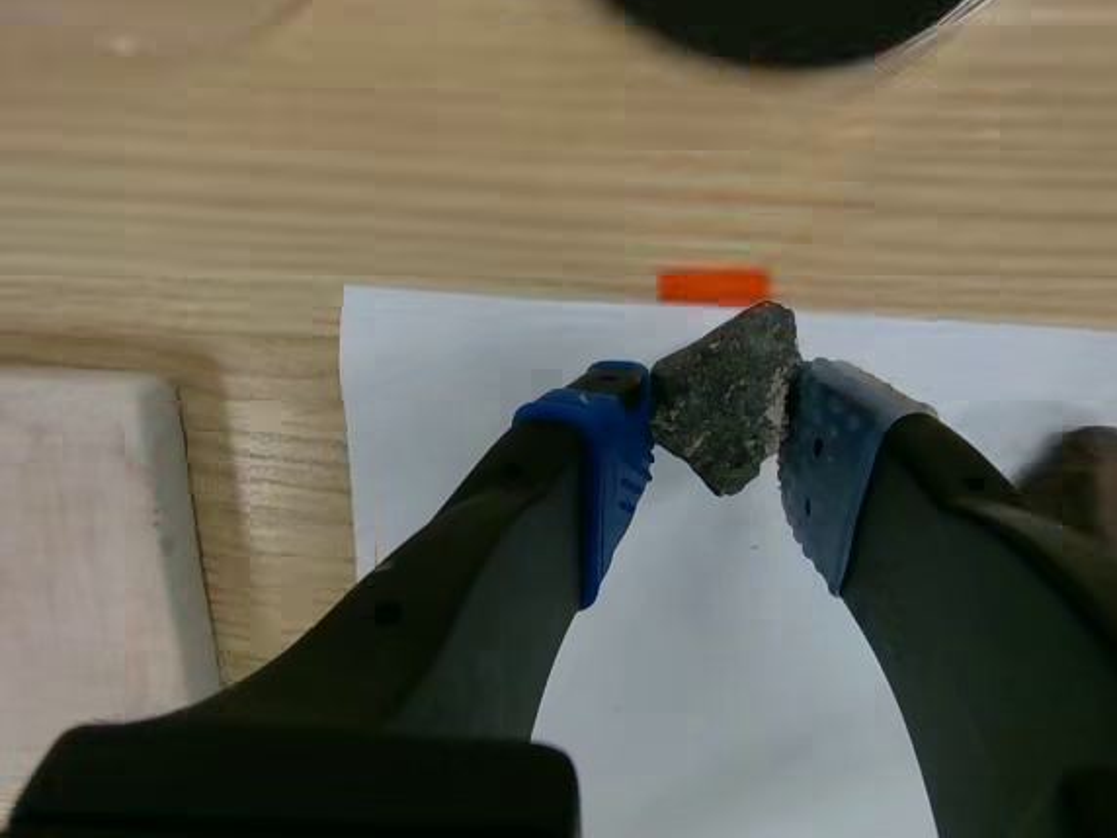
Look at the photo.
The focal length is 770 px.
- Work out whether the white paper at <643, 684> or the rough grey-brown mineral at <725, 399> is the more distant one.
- The white paper
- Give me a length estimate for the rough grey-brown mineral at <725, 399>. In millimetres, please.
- 33mm
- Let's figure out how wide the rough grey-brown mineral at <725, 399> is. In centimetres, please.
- 2.2cm
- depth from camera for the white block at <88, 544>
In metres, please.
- 0.144m
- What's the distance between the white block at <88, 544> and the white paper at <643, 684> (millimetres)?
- 112mm
